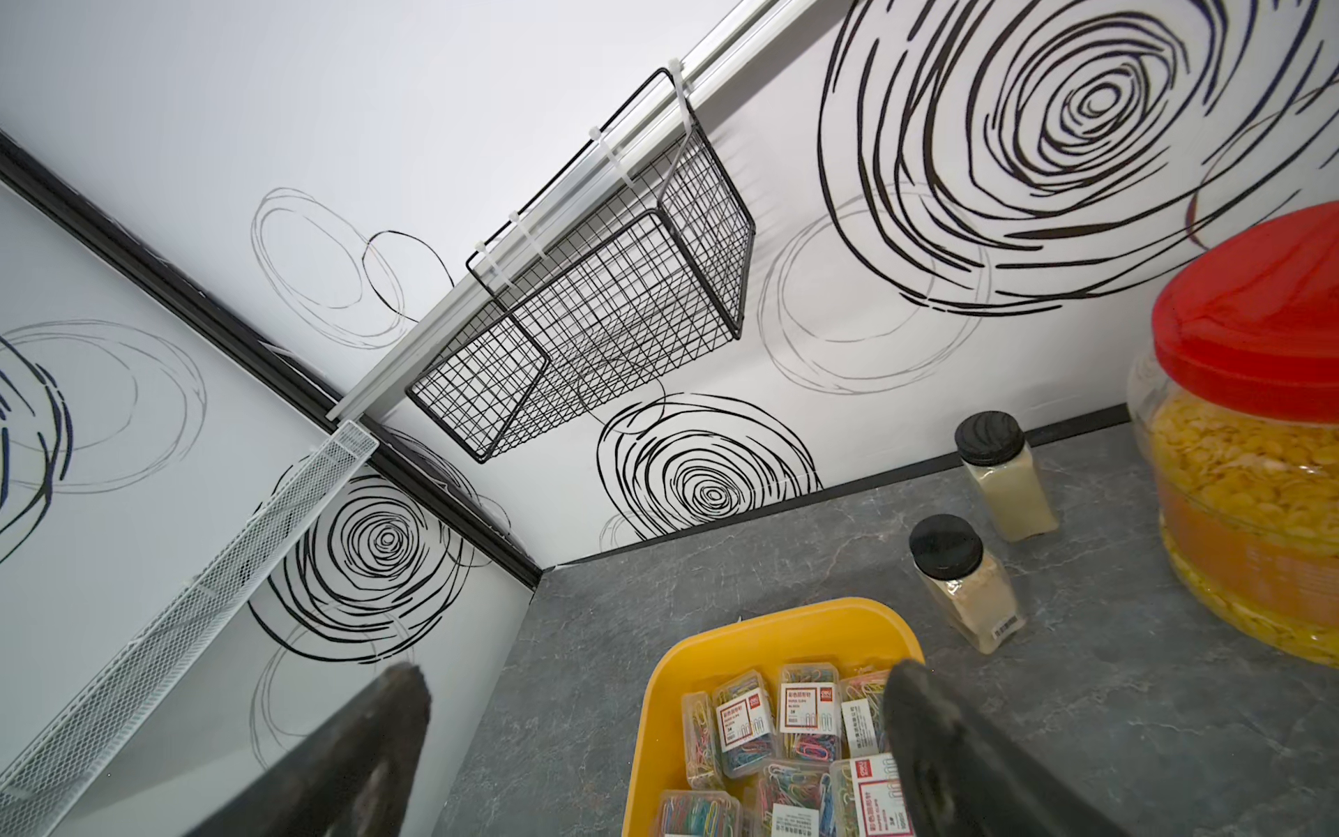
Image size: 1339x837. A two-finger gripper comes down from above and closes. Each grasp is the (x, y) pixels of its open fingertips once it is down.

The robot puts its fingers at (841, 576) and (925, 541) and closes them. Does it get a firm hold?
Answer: No

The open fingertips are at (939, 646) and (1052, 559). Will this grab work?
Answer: No

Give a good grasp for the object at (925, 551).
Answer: [[909, 585], [1008, 545]]

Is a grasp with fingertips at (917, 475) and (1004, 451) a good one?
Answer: No

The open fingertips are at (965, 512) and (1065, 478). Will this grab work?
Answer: No

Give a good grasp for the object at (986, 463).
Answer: [[952, 473], [1046, 444]]

